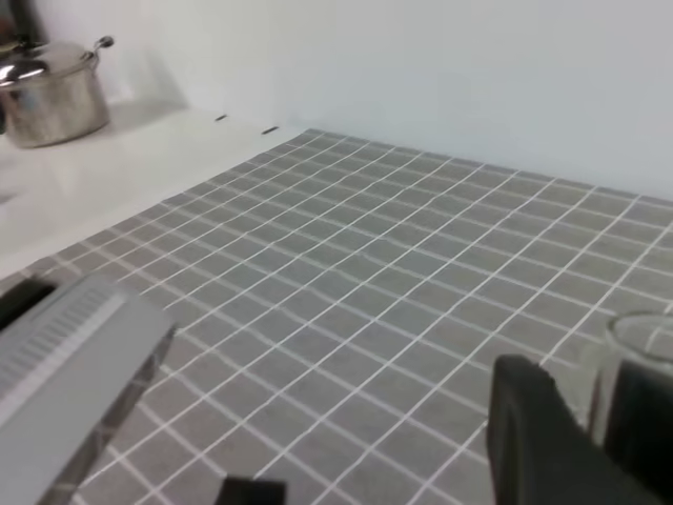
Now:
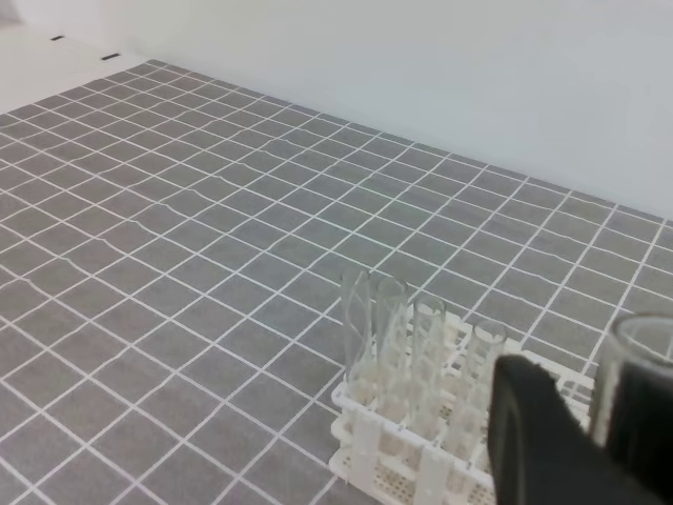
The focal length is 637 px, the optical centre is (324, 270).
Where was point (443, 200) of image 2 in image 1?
[640, 247]
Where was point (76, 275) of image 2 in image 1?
[260, 346]
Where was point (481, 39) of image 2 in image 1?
[669, 70]
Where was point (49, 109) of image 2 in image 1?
[221, 185]
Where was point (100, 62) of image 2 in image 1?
[261, 137]
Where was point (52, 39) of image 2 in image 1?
[216, 119]
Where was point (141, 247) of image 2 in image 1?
[319, 315]
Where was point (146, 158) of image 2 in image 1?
[314, 225]
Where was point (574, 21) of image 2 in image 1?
out of view
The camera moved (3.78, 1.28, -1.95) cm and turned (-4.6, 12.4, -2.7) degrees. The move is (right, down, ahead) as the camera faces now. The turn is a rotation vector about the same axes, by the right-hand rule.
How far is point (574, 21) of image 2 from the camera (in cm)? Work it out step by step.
Match in image 1: out of view, so can't triangulate
Depth ≈ 61.9 cm
